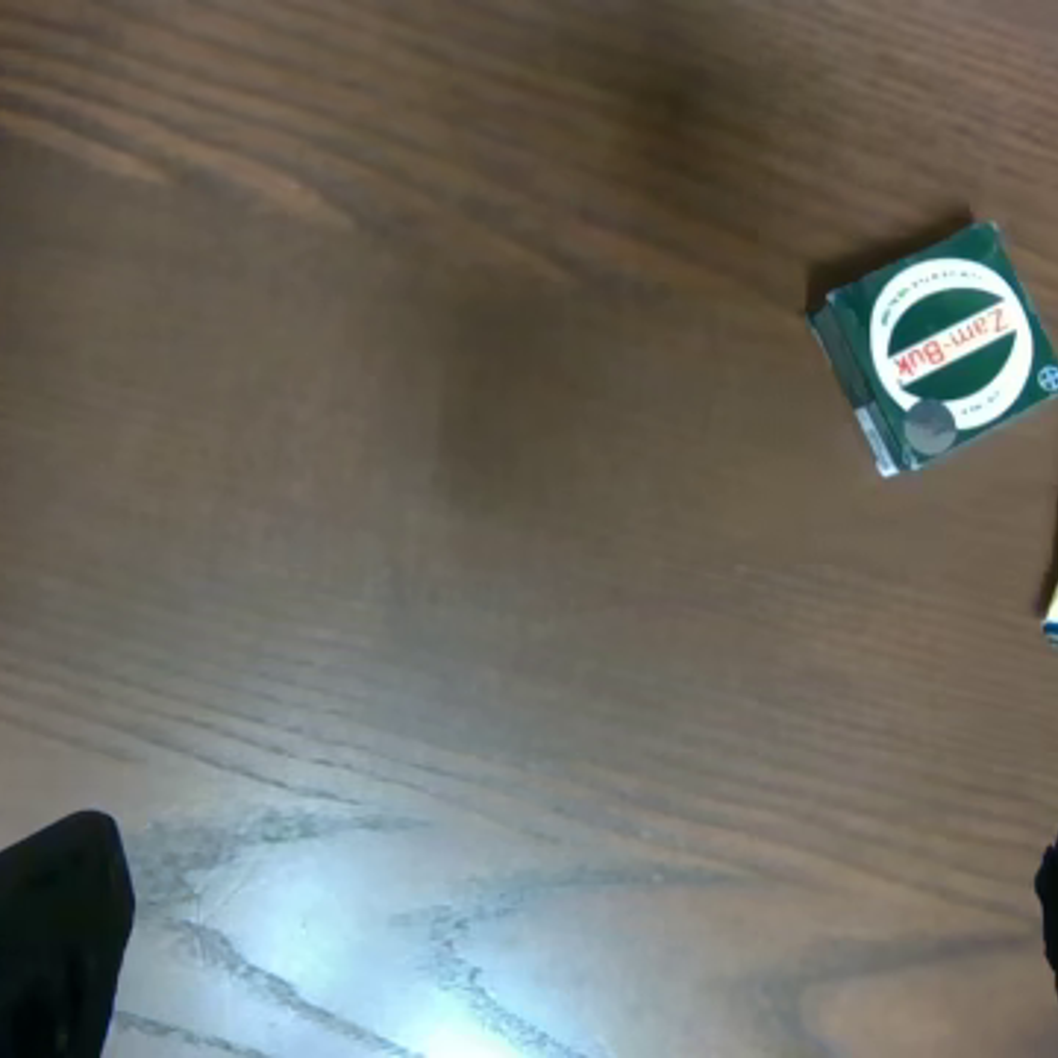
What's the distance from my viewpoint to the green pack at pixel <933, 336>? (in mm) 304
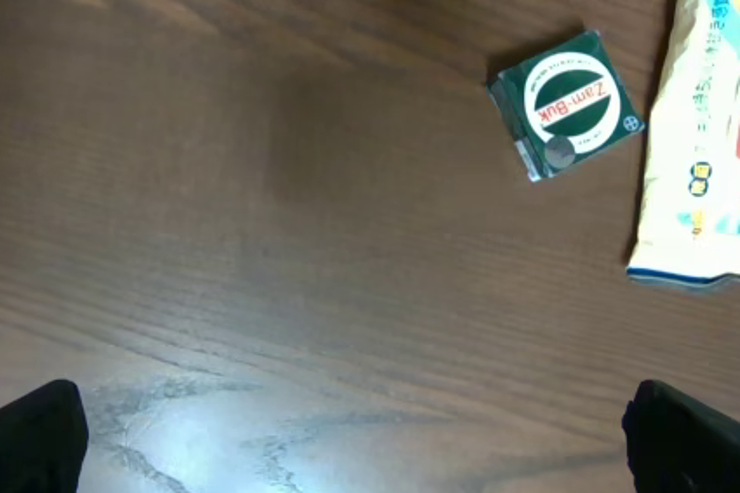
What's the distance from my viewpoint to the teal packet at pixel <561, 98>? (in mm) 304
